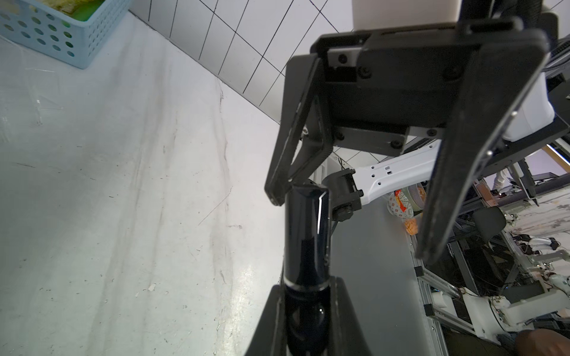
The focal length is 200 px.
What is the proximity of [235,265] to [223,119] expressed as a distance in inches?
12.07

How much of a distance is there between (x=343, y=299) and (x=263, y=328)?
2.8cm

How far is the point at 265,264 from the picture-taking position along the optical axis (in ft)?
1.207

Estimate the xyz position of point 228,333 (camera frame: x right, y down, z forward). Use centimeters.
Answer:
(-9.5, 20.5, 28.4)

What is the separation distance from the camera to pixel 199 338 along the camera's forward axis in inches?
10.28

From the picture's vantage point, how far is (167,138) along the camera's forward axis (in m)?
0.360

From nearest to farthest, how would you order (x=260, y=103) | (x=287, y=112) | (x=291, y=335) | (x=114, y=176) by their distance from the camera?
(x=291, y=335) < (x=287, y=112) < (x=114, y=176) < (x=260, y=103)

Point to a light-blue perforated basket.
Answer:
(46, 37)

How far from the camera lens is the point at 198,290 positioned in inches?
11.18

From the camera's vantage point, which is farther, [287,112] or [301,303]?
[287,112]

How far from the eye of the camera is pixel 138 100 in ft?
1.176

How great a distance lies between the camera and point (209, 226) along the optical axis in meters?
0.335

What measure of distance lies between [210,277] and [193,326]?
0.187 feet

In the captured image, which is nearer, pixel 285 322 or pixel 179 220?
pixel 285 322

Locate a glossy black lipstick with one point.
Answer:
(305, 241)

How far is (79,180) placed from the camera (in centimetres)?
25.8

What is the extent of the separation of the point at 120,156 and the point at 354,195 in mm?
387

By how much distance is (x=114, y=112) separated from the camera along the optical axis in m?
0.322

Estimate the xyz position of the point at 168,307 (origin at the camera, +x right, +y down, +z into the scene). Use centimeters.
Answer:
(-16.2, 15.4, 25.5)
